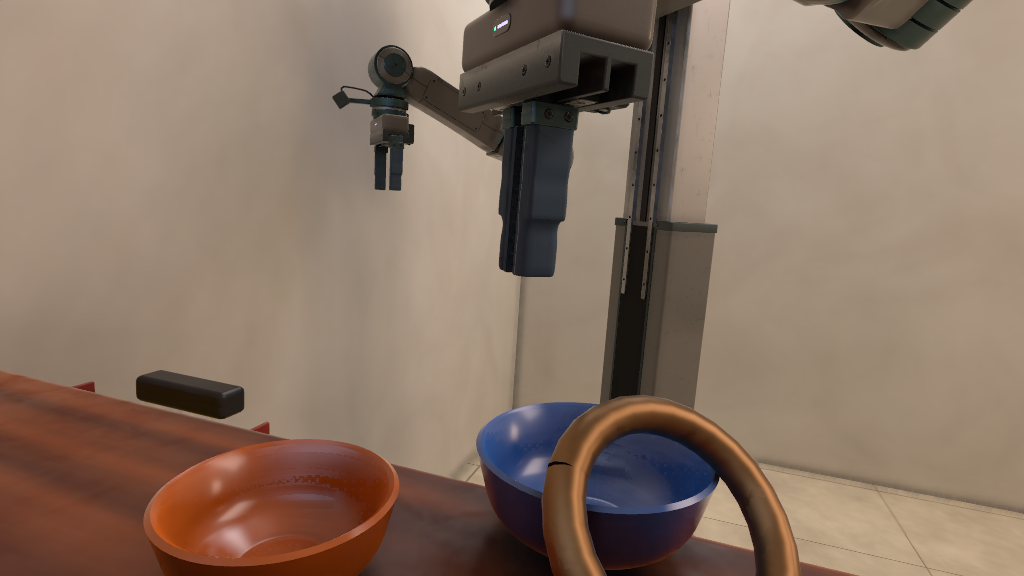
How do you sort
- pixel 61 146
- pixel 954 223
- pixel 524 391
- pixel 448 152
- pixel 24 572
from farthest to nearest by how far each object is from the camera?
1. pixel 524 391
2. pixel 954 223
3. pixel 448 152
4. pixel 61 146
5. pixel 24 572

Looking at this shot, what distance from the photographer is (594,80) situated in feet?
0.750

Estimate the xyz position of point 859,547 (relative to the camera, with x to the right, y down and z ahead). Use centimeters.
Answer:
(102.1, 76.2, 159.5)

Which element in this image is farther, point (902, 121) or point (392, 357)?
point (902, 121)

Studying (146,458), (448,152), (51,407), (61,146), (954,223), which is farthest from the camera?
(954,223)

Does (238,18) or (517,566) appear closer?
(517,566)

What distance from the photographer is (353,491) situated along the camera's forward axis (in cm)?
24.6

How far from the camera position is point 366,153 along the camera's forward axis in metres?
1.172

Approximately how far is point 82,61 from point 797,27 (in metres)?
2.048

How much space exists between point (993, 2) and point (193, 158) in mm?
2288

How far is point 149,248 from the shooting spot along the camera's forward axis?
73.0 centimetres

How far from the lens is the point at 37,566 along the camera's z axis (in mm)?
216

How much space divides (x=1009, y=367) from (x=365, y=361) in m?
2.075

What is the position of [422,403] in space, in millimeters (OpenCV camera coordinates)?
(-257, 332, 1562)

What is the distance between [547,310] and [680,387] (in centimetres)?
130.5

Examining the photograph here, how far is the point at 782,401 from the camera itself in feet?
6.732

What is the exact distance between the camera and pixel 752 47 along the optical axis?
1935mm

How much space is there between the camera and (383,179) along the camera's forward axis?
42.55 inches

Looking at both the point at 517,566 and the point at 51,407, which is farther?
the point at 51,407

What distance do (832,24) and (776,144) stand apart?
1.377ft

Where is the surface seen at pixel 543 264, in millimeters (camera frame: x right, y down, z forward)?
(16, -12, 273)

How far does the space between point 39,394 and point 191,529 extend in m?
0.268

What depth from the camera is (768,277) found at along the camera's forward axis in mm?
2013
